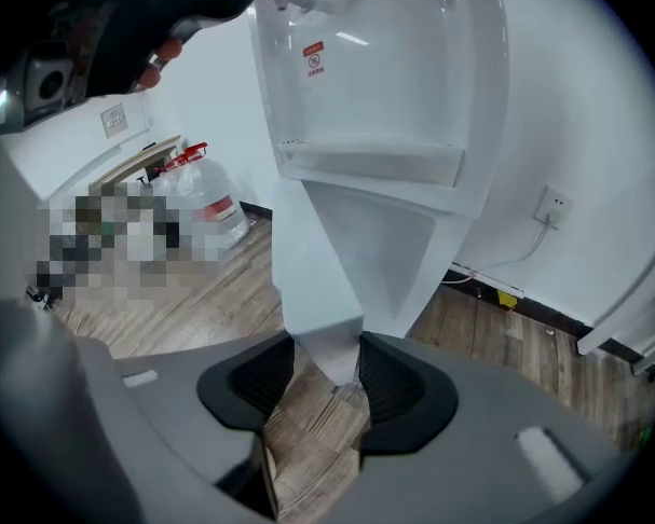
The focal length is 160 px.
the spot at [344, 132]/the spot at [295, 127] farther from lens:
spot at [295, 127]
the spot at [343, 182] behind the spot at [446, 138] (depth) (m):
0.075
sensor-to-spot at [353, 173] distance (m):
0.150
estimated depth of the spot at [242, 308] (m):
0.528
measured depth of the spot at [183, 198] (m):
0.592
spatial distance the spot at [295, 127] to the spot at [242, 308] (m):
0.555
